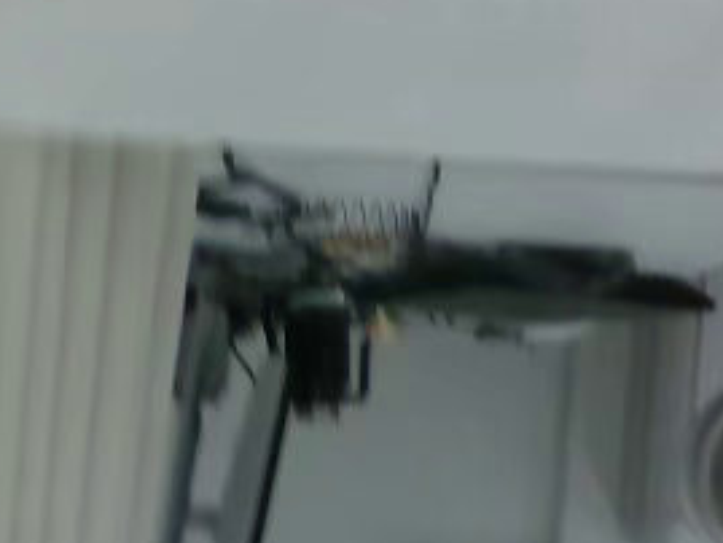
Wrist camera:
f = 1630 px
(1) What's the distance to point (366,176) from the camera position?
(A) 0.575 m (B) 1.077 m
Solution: B
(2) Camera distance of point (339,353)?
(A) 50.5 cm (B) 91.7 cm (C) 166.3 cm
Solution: C
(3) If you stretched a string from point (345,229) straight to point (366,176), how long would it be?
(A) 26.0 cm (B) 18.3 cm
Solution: B
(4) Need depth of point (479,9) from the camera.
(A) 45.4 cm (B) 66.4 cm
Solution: A
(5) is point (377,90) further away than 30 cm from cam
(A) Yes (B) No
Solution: A
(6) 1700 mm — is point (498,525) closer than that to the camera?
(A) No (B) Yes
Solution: A
